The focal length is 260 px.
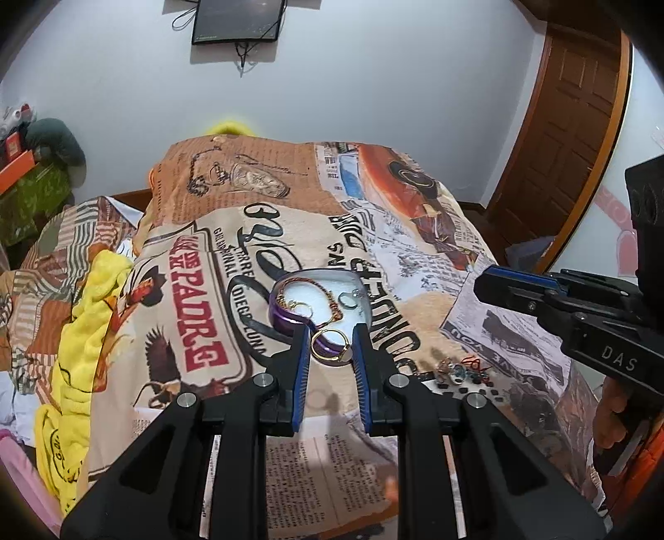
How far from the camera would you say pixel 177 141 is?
1024 millimetres

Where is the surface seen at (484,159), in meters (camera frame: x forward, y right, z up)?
(1.708, 1.255, 0.894)

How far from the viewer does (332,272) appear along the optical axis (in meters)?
0.277

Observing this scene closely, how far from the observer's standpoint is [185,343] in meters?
0.187

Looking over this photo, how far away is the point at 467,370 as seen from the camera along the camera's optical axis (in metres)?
0.207

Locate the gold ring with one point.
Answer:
[330, 348]

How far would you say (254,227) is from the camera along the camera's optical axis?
349mm

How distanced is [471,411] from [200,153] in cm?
58.0

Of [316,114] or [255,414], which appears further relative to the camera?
[316,114]

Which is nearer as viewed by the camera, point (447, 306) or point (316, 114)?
point (447, 306)

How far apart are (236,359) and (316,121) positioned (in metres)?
1.333

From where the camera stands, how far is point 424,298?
0.282 meters

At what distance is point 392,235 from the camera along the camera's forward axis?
17.41 inches

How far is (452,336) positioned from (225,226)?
347mm

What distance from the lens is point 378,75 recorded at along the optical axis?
1.090m

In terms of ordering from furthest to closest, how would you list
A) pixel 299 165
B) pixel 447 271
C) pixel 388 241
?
pixel 299 165 > pixel 388 241 > pixel 447 271

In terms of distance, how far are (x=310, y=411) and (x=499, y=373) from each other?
19.1cm

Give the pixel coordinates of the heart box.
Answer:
[290, 320]

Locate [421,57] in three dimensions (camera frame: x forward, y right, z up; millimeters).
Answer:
(1036, 514, 1212)
